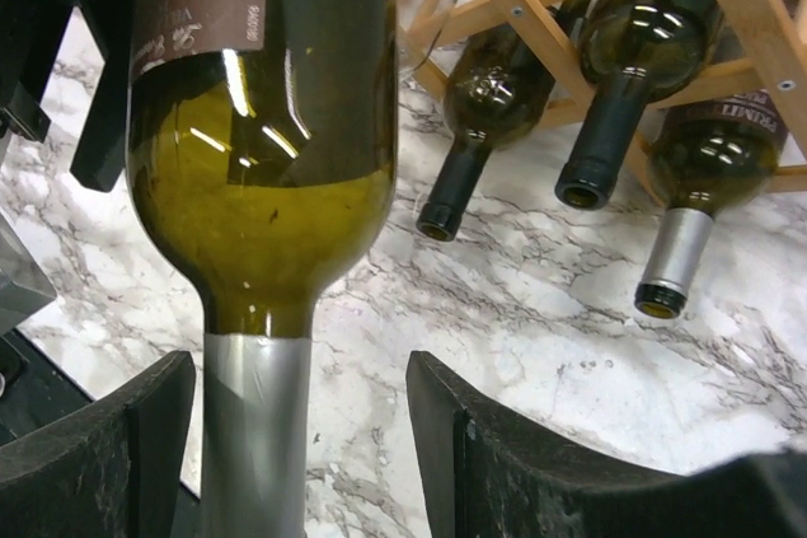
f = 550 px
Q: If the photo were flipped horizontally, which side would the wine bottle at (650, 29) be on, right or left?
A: Left
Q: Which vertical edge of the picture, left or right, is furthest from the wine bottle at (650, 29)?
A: Left
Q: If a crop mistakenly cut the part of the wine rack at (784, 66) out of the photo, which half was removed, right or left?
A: Right
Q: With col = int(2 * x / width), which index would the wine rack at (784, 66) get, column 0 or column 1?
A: Column 1
